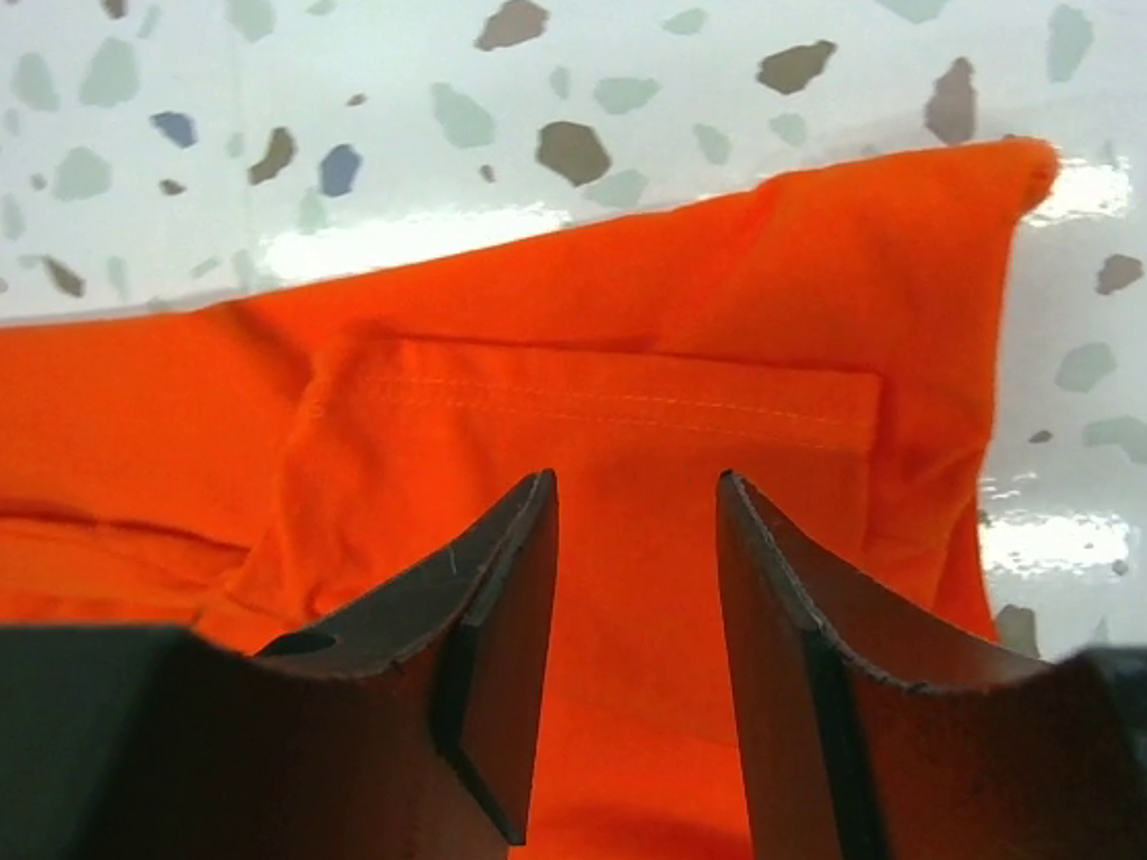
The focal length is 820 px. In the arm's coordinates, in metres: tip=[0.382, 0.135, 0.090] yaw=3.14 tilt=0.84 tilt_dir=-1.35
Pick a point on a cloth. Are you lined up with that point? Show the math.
Cloth: pixel (223, 469)
Spot straight below the gripper: (690, 455)
Offset right in the picture ~ -0.142 m
Offset up in the picture ~ -0.008 m
Picture right, in the arm's axes = (cos(yaw), sin(yaw)) = (cos(3.14), sin(3.14)) = (-1.000, 0.002)
Picture up, in the arm's axes = (-sin(yaw), cos(yaw)) = (-0.002, -1.000)
Move = offset right * picture right + offset up * picture up = -0.142 * (-1.000, 0.002) + (-0.008) * (-0.002, -1.000) = (0.142, 0.008) m
Goal = tip + move = (0.382, 0.135) + (0.142, 0.008) = (0.524, 0.143) m
Length of the move = sqrt(0.142**2 + 0.008**2) = 0.142 m
Lined up (within 0.02 m)? 0.142 >= 0.02, so no
